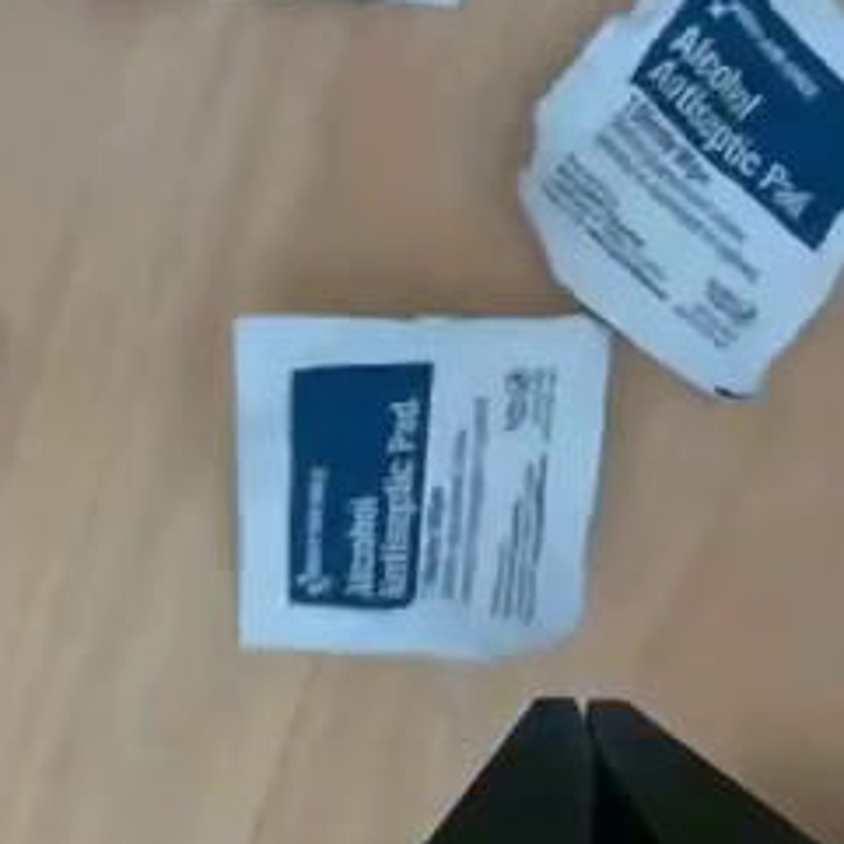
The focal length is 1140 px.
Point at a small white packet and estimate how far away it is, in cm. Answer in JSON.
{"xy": [418, 425], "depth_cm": 15.1}
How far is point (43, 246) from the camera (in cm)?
13.7
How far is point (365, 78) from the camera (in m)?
0.14
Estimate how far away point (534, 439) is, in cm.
15.4
